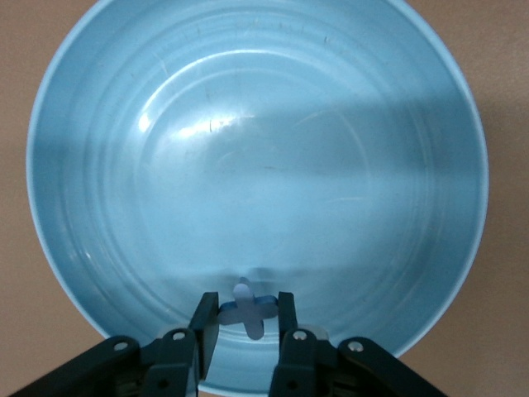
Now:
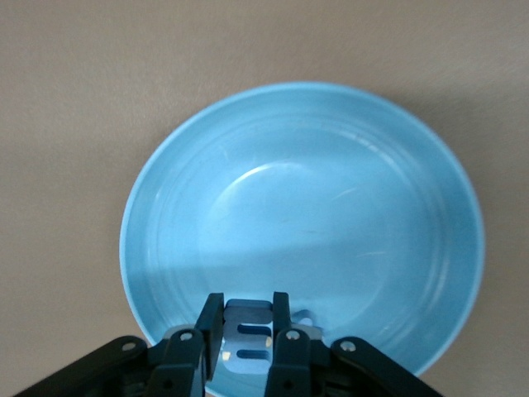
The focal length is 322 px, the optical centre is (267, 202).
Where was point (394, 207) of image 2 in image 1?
[375, 134]
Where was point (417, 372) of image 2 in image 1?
[403, 347]
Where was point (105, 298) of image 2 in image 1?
[35, 253]
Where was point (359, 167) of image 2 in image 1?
[328, 82]
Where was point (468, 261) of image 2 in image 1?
[469, 200]
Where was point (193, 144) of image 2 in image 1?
[118, 48]
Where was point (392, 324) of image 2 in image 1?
[374, 288]
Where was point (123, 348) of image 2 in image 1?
on the gripper
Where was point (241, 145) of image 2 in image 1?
[182, 54]
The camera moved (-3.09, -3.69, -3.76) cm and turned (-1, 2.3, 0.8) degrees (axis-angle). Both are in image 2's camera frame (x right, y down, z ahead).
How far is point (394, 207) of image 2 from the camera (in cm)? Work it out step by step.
Same point in image 1: (375, 134)
Lens distortion: small
Corrected for the turn = (375, 134) rotated by (1, -2.3, -0.8) degrees = (360, 128)
Disparity in y = 128 − 207 = -79 px
Pixels from centre = 128 − 202 = -74 px
Depth = (focal length × move down − pixels from centre × move ahead) ÷ disparity = (322 × (-3.69) − (-74) × (-3.76)) ÷ (-79) = (-1188.18 − 278.24) ÷ (-79) = -1466.42 ÷ (-79) = 18.6 cm
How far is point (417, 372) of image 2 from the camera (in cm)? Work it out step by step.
Same point in image 1: (403, 347)
Lens distortion: small
Corrected for the turn = (403, 347) rotated by (1, -2.3, -0.8) degrees = (389, 336)
Disparity in y = 336 − 372 = -36 px
Pixels from centre = 336 − 202 = 134 px
Depth = (focal length × move down − pixels from centre × move ahead) ÷ disparity = (322 × (-3.69) − 134 × (-3.76)) ÷ (-36) = (-1188.18 − (-503.84)) ÷ (-36) = -684.34 ÷ (-36) = 19.0 cm
